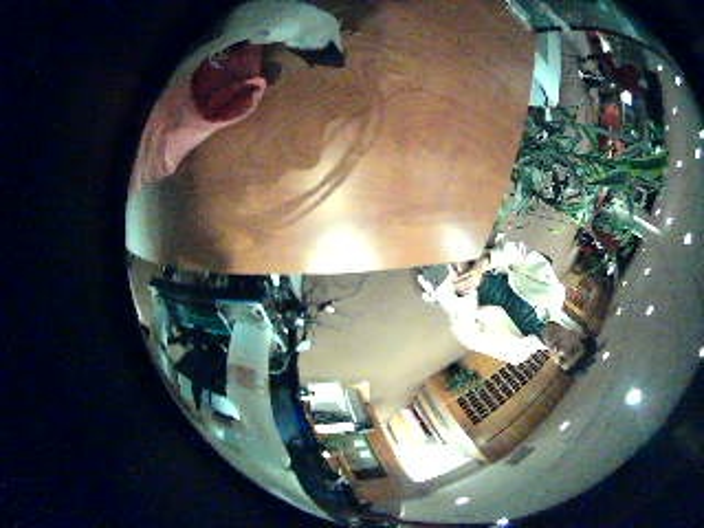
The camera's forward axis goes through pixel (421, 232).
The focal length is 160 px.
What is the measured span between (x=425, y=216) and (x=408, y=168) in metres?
0.079

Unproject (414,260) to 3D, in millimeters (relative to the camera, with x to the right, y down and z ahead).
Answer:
(-13, 49, 285)

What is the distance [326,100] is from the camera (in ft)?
0.423

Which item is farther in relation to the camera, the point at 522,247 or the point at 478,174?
the point at 522,247

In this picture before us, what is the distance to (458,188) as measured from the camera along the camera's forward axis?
25.9 cm

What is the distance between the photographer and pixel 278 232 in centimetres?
16.3

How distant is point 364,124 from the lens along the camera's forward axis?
16.0cm

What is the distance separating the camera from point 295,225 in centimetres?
17.2

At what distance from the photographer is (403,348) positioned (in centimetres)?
193.8

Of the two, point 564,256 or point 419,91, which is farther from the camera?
point 564,256

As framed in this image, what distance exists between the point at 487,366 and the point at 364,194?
199.00 inches

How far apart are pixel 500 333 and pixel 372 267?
0.646 meters

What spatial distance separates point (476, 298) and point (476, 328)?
0.156m

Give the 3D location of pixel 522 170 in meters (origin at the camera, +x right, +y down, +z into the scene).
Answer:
(0.345, -0.213, 0.494)

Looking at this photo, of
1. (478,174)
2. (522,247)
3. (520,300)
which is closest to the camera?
(478,174)

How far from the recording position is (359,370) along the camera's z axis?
1.780m

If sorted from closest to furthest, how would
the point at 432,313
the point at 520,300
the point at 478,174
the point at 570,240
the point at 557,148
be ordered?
the point at 478,174, the point at 557,148, the point at 520,300, the point at 432,313, the point at 570,240

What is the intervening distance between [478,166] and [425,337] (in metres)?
2.379

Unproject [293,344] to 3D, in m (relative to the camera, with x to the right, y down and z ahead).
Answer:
(-0.677, 0.590, 0.613)

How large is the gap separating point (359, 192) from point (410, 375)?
375.7 centimetres

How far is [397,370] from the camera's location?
224.8 centimetres

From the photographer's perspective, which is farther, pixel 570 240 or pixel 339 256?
pixel 570 240

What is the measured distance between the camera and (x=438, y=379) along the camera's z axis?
3.144m
